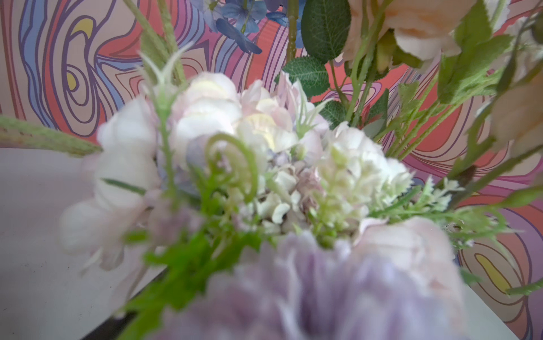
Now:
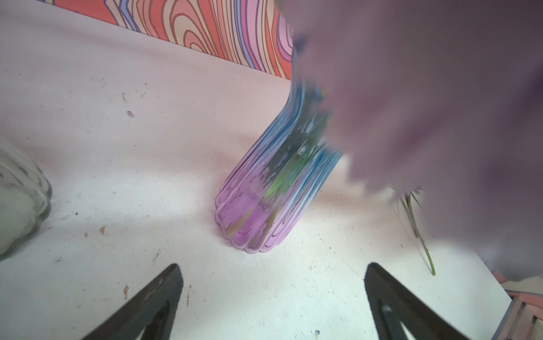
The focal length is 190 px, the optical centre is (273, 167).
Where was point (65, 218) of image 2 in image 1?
out of view
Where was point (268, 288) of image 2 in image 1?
out of view
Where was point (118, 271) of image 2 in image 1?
out of view
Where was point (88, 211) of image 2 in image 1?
out of view
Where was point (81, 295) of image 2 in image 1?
out of view
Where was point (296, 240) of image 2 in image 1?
out of view
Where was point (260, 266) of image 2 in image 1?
out of view
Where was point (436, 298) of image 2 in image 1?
out of view
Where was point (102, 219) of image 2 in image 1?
out of view
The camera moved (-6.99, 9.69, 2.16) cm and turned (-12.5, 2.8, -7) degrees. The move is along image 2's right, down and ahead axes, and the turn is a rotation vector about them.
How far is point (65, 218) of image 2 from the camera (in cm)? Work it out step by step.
Same point in image 1: out of view, so can't triangulate
Depth ≈ 18.8 cm
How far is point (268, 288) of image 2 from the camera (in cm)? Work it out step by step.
Same point in image 1: out of view, so can't triangulate
Depth ≈ 23.6 cm
